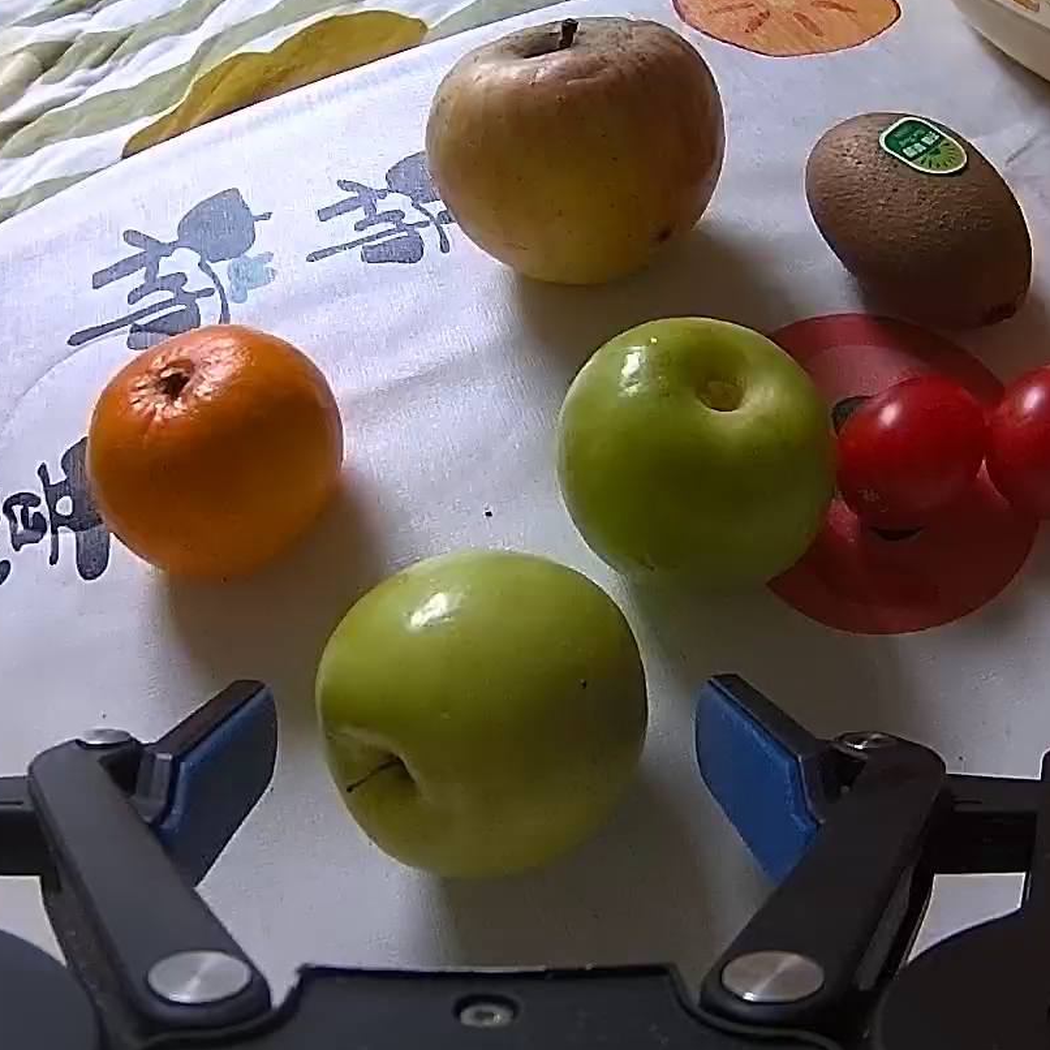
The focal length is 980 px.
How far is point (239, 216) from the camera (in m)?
0.30
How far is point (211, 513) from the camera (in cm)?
19.4
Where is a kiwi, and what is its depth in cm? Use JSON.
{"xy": [926, 229], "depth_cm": 19.8}
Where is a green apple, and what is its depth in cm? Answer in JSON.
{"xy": [485, 688], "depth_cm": 13.6}
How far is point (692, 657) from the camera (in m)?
0.18
